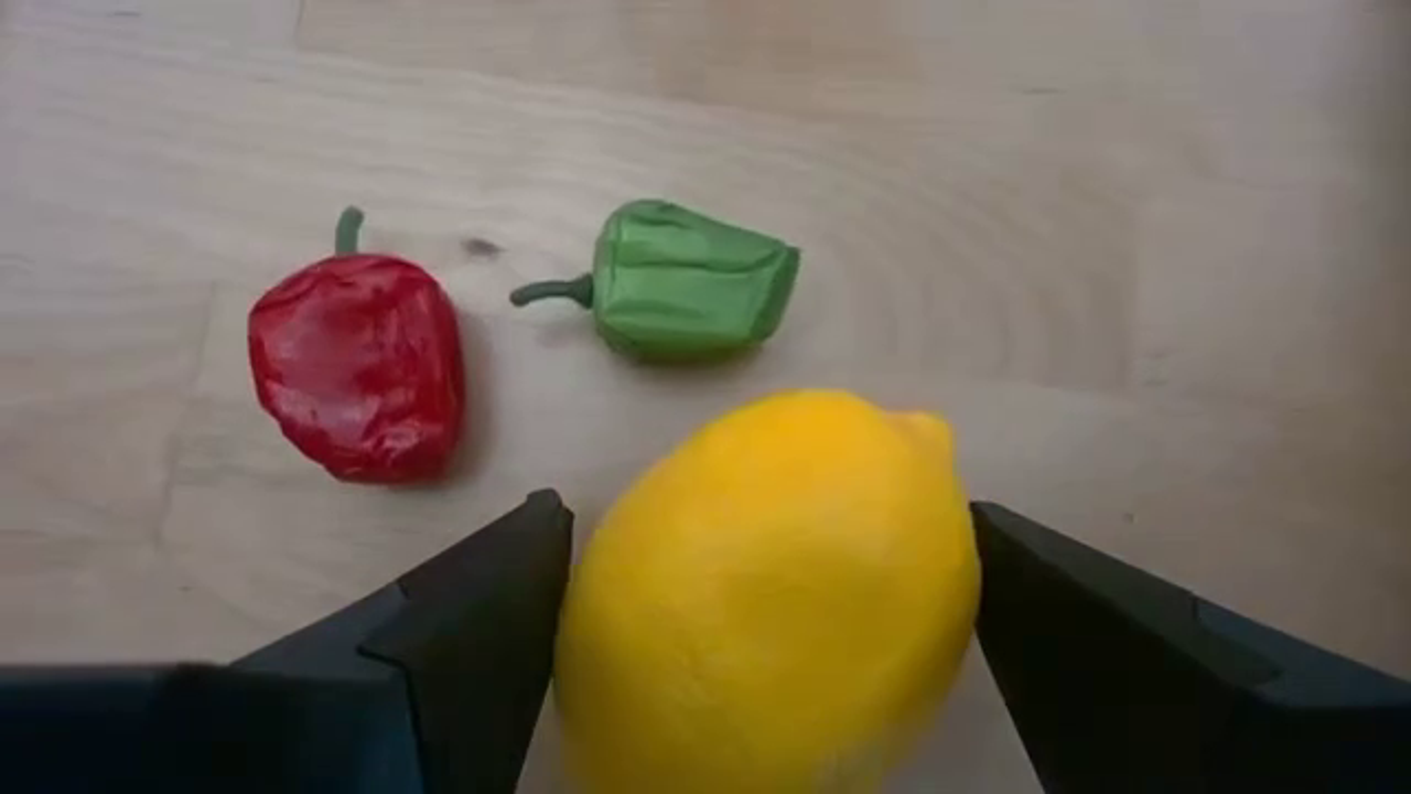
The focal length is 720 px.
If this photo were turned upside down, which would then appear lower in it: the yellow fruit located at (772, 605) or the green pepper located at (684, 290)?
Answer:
The green pepper
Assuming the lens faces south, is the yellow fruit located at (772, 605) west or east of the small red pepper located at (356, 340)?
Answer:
West
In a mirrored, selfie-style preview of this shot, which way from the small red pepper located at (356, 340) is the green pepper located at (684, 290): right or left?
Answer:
Left
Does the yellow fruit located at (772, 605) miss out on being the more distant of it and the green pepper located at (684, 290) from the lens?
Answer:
Yes
